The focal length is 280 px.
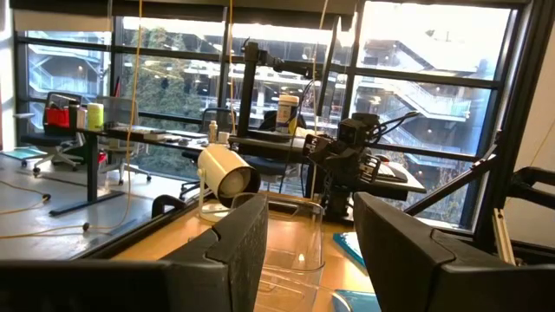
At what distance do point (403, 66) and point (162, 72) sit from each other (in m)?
2.742

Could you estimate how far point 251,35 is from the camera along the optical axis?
3.040 meters

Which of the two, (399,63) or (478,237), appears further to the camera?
(399,63)

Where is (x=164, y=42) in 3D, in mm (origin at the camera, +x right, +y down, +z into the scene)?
(-1383, -1387, 3337)

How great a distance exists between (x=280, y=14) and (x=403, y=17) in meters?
1.231

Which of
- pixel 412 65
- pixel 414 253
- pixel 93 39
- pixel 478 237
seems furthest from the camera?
pixel 93 39

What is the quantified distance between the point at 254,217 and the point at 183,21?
3.729 meters

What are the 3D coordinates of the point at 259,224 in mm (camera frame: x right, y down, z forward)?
(-6, 20, 84)

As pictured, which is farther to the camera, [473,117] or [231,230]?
[473,117]

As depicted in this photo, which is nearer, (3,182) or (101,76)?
(3,182)

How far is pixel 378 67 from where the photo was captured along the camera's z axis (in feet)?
9.419

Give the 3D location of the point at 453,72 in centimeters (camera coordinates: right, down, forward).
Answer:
(172.0, -85.9, 276.4)

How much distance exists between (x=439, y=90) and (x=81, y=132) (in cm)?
325.7

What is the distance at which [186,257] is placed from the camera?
6.0 centimetres

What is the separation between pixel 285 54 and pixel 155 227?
9.018 feet

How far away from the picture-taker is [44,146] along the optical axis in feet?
11.479

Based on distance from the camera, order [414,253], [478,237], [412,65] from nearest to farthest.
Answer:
[414,253]
[478,237]
[412,65]

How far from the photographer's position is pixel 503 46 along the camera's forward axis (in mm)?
2669

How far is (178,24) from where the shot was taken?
3.264 meters

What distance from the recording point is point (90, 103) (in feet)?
7.193

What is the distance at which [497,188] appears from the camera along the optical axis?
659mm

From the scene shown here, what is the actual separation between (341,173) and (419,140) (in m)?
2.698

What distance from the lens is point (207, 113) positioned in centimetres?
330.4
